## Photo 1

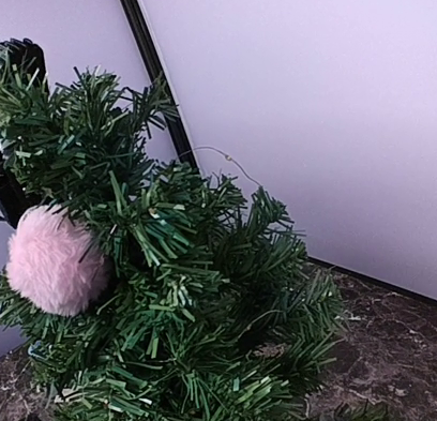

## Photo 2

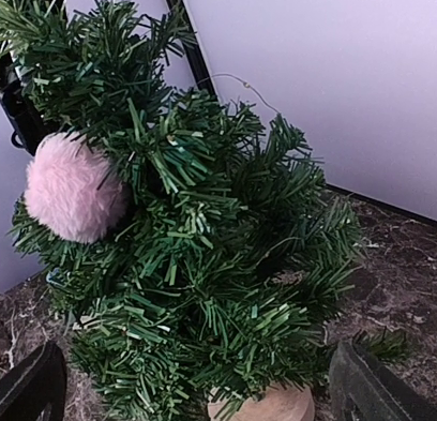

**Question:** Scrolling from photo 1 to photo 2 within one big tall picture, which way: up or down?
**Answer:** down

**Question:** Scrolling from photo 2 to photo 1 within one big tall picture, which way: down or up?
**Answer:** up

